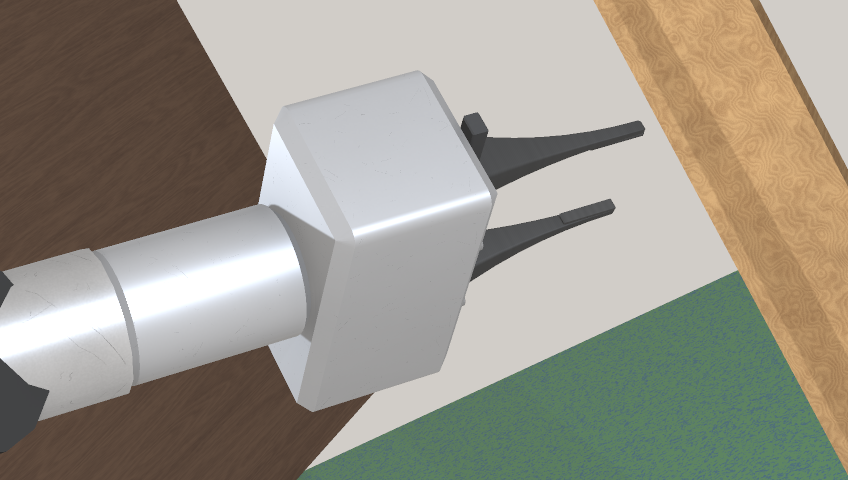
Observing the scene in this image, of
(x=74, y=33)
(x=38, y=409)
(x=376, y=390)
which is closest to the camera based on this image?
(x=38, y=409)

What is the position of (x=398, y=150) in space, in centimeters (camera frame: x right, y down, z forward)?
(-0.8, -2.9, 83.9)

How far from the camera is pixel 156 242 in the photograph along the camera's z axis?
0.843 m

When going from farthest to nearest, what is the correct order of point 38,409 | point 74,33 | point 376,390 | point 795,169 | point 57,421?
point 74,33 > point 57,421 > point 795,169 > point 376,390 > point 38,409

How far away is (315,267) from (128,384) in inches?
2.83

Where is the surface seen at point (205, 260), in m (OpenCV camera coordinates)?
(-0.071, 0.007, 0.839)

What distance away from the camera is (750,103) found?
1.845m

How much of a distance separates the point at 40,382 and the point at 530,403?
4.218 m

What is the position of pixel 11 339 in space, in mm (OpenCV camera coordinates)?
(-130, 31, 810)

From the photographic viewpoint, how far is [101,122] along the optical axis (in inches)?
208.98

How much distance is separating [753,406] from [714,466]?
21.9 centimetres

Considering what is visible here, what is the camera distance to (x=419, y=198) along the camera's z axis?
829 mm

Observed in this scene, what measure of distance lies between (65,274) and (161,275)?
3.1cm

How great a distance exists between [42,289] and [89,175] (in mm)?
4424

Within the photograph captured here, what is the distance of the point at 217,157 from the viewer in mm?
5619

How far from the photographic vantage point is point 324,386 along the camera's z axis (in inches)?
34.93

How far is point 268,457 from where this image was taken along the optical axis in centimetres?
536.4

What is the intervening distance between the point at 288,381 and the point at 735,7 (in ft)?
3.239

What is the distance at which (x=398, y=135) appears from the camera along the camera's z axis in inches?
33.17

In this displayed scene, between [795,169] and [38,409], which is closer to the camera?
[38,409]

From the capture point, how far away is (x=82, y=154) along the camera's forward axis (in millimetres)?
5213

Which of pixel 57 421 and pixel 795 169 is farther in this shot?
pixel 57 421

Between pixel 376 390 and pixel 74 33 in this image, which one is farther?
pixel 74 33
